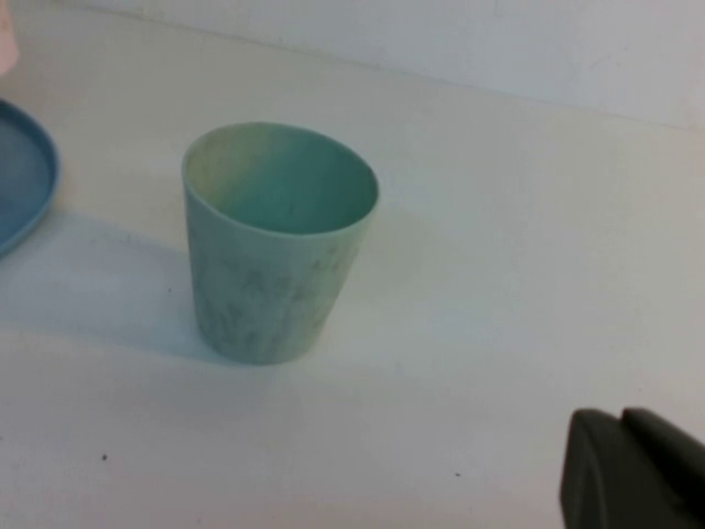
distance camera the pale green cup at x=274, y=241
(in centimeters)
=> 24.0
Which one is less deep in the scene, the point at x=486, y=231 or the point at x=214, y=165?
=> point at x=214, y=165
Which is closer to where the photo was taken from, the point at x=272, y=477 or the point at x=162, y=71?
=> point at x=272, y=477
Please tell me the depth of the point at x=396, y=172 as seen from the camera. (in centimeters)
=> 46.1
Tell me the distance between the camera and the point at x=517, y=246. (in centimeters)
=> 42.3
